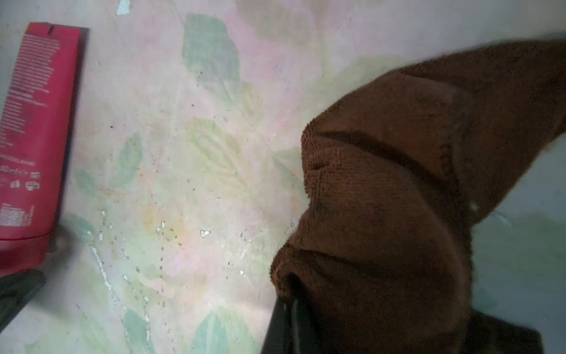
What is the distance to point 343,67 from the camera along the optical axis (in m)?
0.099

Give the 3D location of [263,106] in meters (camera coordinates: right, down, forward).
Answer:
(-0.011, -0.038, 0.109)

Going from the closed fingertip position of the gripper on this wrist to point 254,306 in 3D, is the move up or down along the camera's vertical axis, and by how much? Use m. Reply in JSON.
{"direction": "down", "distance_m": 0.019}

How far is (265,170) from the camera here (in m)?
0.112

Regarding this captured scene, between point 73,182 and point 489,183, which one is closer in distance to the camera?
point 489,183

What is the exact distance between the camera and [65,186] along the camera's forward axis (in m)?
0.144

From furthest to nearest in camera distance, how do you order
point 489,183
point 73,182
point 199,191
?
1. point 73,182
2. point 199,191
3. point 489,183

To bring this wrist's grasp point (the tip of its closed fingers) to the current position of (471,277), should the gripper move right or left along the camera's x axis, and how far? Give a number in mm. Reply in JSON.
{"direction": "right", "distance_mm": 86}

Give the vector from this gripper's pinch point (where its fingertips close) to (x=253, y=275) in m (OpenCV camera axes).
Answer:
(-0.018, 0.001, 0.022)

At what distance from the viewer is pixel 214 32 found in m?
0.112

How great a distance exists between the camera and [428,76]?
0.295 feet

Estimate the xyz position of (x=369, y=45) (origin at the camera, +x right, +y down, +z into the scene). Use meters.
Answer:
(0.041, -0.062, 0.096)

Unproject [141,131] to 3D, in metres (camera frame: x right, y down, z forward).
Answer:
(-0.091, -0.030, 0.127)

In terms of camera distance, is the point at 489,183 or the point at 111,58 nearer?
the point at 489,183

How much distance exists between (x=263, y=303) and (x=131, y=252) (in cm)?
9.7

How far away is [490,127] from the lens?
0.275 feet

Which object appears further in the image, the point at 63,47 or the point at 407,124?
the point at 63,47

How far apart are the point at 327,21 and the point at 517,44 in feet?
0.265

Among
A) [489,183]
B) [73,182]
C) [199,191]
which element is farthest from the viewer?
[73,182]

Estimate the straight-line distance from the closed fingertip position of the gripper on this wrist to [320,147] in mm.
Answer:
69

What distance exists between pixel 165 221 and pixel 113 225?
0.139 feet

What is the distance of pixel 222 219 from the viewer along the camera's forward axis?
119 mm

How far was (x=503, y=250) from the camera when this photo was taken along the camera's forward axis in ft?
0.298

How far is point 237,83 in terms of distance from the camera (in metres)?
0.112

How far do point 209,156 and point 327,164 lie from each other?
7.0 centimetres

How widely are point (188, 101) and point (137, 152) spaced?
0.156 feet

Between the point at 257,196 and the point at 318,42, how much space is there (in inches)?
3.22
